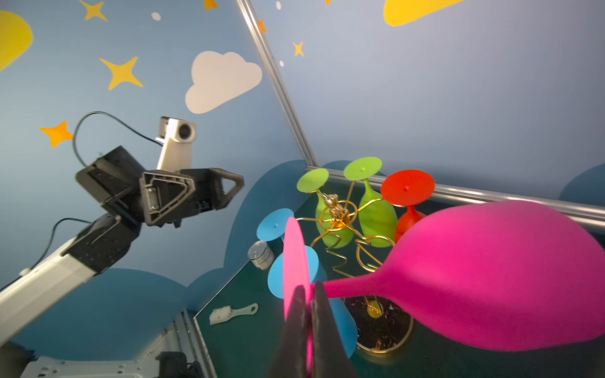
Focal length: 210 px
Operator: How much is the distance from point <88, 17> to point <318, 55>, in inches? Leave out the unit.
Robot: 24.2
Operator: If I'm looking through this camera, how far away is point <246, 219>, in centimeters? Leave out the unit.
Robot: 87.5
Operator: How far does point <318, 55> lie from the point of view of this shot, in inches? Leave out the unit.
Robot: 26.7
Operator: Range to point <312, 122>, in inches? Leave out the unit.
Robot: 34.7
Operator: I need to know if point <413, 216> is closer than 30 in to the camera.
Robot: Yep
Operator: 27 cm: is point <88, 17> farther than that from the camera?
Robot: Yep
